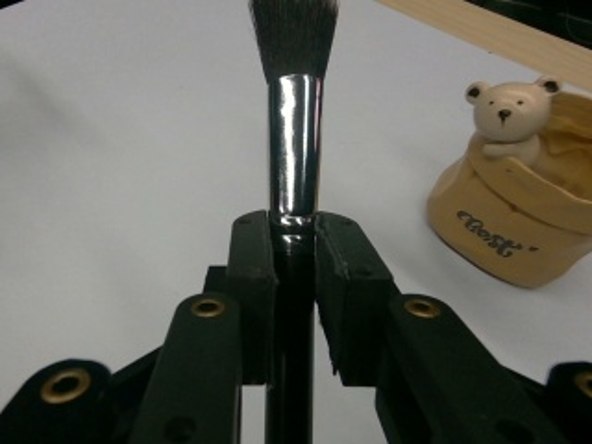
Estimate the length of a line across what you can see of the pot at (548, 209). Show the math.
Real size ~ 9.9 cm
Opposite edges: (510, 281), (578, 95)
Size in pixels = sqrt((578 - 510)**2 + (281 - 95)**2) = 198 px
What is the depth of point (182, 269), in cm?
24.2
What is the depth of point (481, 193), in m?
0.196
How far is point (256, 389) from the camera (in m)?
0.200
